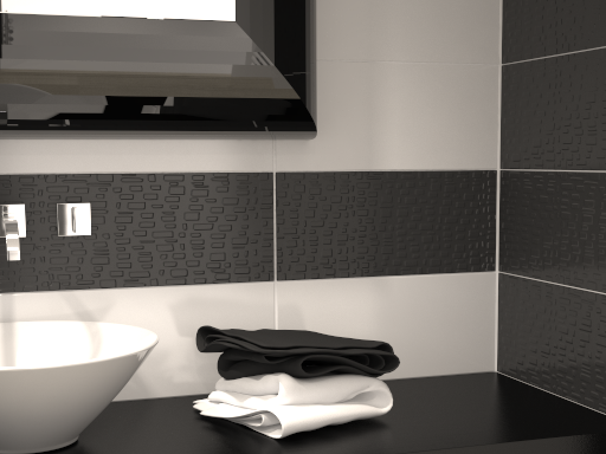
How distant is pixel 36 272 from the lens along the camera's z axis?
8.17ft

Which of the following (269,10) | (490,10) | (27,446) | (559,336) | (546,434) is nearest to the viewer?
(27,446)

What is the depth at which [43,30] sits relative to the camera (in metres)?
2.22

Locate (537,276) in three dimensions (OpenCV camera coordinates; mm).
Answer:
(601, 126, 2668)

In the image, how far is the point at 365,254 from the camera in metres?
2.75

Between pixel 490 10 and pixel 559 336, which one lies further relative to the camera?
pixel 490 10

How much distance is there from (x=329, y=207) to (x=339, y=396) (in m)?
0.58

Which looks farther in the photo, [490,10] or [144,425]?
[490,10]

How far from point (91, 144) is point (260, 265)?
513 millimetres

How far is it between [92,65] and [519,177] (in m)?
1.15

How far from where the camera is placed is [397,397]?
8.46ft

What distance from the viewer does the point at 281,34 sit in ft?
7.85

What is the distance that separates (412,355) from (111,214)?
88cm

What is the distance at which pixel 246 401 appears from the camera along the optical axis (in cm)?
233

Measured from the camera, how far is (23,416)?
6.57 feet

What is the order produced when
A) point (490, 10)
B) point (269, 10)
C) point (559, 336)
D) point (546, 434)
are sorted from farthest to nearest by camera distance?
point (490, 10) → point (559, 336) → point (269, 10) → point (546, 434)

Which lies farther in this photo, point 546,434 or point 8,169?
point 8,169

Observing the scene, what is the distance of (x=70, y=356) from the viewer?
239cm

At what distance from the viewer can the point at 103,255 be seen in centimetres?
254

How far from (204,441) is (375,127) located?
0.98 m

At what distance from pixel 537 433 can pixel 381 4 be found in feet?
3.83

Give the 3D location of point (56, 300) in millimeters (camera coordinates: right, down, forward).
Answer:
(-588, 177, 2508)

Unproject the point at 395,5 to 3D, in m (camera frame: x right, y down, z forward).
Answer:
(0.24, -0.57, 2.73)
